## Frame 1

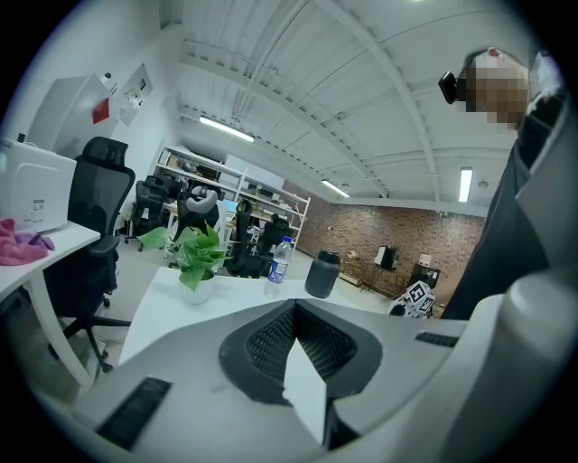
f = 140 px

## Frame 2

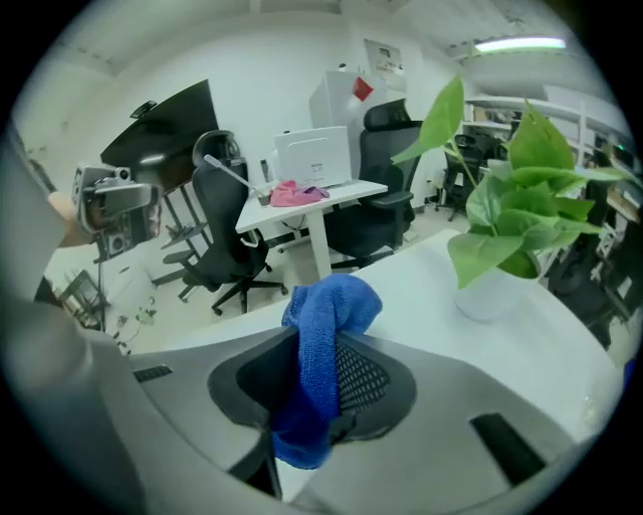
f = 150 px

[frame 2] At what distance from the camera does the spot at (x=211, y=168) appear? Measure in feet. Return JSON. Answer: {"result_ft": 1.8}
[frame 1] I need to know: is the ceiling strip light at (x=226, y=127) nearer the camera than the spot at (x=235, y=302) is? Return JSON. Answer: {"result": false}
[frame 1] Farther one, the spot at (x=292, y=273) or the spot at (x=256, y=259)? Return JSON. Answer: {"result": "spot at (x=292, y=273)"}
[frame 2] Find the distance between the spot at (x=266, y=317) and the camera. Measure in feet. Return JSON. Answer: {"result_ft": 0.6}
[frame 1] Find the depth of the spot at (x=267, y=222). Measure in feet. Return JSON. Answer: {"result_ft": 8.2}
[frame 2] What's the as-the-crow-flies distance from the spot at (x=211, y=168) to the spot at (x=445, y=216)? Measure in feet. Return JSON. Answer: {"result_ft": 8.9}
